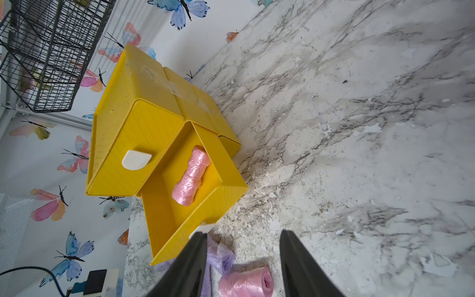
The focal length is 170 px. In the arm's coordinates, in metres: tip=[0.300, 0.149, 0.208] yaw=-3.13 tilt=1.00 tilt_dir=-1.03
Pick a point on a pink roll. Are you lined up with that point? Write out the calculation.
Pink roll: pixel (248, 284)
Going straight down, the gripper lands at: (324, 225)
Gap right in the picture: about -0.118 m
Gap up in the picture: about -0.085 m
Picture right, in the arm's axes = (cos(yaw), sin(yaw)) = (cos(-3.13), sin(-3.13)) = (-1.000, -0.012)
Picture up, in the arm's axes = (-sin(yaw), cos(yaw)) = (0.012, -1.000)
Move = gap right * picture right + gap up * picture up = -0.118 * (-1.000, -0.012) + (-0.085) * (0.012, -1.000) = (0.117, 0.086) m
New position = tip + move = (0.300, 0.149) + (0.117, 0.086) = (0.417, 0.235) m
Length of the move = sqrt(0.117^2 + 0.086^2) = 0.145 m
Lined up (within 0.02 m)? 0.145 >= 0.02, so no
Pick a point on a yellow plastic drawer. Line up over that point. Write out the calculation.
Yellow plastic drawer: pixel (174, 220)
Going straight down, the gripper lands at: (324, 225)
Gap right in the picture: about -0.249 m
Gap up in the picture: about 0.001 m
Picture right, in the arm's axes = (cos(yaw), sin(yaw)) = (cos(-3.13), sin(-3.13)) = (-1.000, -0.012)
Picture up, in the arm's axes = (-sin(yaw), cos(yaw)) = (0.012, -1.000)
Move = gap right * picture right + gap up * picture up = -0.249 * (-1.000, -0.012) + 0.001 * (0.012, -1.000) = (0.249, 0.002) m
New position = tip + move = (0.300, 0.149) + (0.249, 0.002) = (0.549, 0.151) m
Length of the move = sqrt(0.249^2 + 0.002^2) = 0.249 m
Lined up already (within 0.02 m)? 0.249 >= 0.02, so no
